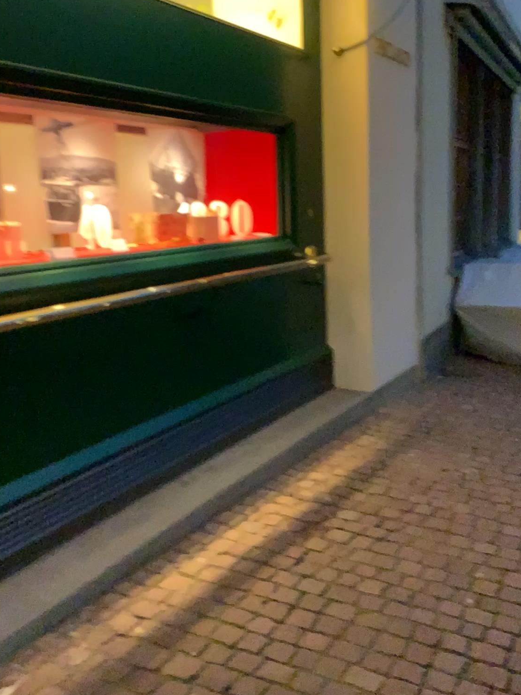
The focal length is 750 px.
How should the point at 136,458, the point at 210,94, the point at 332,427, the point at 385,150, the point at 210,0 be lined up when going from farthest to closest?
the point at 385,150 > the point at 332,427 > the point at 210,0 > the point at 210,94 > the point at 136,458

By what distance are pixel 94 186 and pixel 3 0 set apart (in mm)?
1300

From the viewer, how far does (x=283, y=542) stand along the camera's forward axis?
3.11 meters

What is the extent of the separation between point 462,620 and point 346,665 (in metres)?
0.50

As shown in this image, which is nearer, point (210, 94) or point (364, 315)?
point (210, 94)

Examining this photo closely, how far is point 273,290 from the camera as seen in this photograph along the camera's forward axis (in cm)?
430

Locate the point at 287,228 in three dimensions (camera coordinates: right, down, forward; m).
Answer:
(0.16, -0.73, 4.51)

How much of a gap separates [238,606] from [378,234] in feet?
9.59

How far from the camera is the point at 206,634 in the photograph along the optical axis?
2.47m

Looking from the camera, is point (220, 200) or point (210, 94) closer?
point (210, 94)

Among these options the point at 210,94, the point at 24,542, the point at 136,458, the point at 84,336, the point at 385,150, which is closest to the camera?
the point at 24,542

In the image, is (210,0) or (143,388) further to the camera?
(210,0)

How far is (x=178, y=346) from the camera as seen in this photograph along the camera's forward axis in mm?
3535

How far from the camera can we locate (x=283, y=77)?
173 inches

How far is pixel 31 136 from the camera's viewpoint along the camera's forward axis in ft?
11.0

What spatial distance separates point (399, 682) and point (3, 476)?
4.80 ft

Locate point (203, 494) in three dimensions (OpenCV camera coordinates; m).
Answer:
(-0.26, 0.66, 3.44)

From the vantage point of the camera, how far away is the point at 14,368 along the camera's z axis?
2.67 metres

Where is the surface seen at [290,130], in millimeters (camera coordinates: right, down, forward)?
(182, -1306, 4408)

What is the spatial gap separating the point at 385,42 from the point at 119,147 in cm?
198

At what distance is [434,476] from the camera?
3.88 metres

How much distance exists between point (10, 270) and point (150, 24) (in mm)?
1264

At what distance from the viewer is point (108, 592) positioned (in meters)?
2.68
